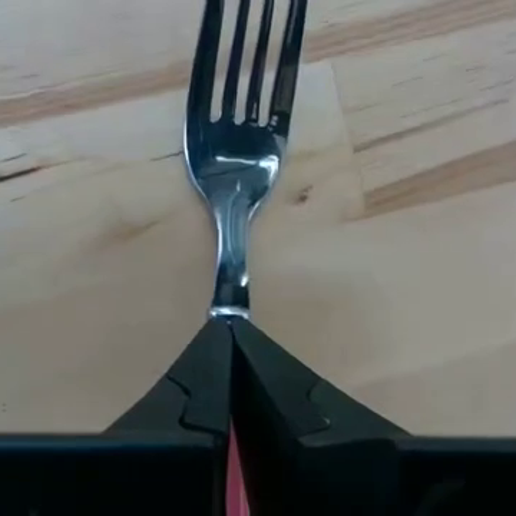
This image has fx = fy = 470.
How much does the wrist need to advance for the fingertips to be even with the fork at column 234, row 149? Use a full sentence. Measured along the approach axis, the fingertips are short of the fork at column 234, row 149 by 1.5cm.
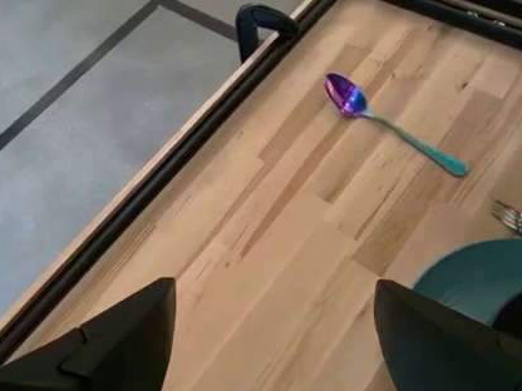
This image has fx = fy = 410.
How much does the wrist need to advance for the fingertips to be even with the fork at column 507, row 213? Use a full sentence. Measured along the approach axis, the fingertips are short of the fork at column 507, row 213 by 32.2cm.
